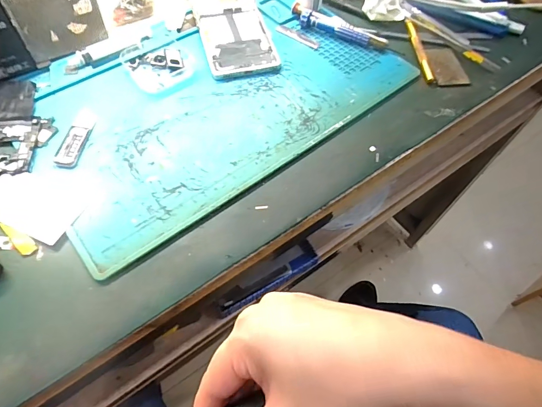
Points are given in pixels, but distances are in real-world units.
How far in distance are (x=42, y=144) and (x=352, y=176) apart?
280 mm

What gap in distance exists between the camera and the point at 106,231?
0.291 m

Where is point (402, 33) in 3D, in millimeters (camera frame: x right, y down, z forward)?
(156, -201, 437)

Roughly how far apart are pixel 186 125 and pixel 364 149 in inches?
6.76

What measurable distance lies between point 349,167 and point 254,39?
18.8 cm

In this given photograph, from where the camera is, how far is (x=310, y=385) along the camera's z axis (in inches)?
6.38

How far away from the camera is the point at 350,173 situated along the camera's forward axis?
334 millimetres

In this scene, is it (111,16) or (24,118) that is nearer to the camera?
(24,118)

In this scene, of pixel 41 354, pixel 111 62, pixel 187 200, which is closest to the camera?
pixel 41 354

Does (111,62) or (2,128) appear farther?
(111,62)

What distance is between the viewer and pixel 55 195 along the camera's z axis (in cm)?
30.7

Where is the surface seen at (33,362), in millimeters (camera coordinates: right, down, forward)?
(-156, 104, 241)

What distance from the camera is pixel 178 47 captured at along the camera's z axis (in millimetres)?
399

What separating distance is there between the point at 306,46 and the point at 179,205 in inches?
9.72

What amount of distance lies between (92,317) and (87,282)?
2.8cm

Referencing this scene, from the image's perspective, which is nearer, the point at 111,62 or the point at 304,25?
the point at 111,62

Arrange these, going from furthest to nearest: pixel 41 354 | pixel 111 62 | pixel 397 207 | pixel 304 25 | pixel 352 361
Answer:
pixel 397 207 → pixel 304 25 → pixel 111 62 → pixel 41 354 → pixel 352 361

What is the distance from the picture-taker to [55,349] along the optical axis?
0.247 meters

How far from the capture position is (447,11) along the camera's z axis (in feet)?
1.453

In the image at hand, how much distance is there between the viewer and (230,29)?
41.6cm

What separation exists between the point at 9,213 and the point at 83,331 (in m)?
0.122

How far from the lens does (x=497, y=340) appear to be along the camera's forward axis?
3.852 feet

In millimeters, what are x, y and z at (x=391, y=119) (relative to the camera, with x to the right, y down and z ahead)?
(120, -84, 368)
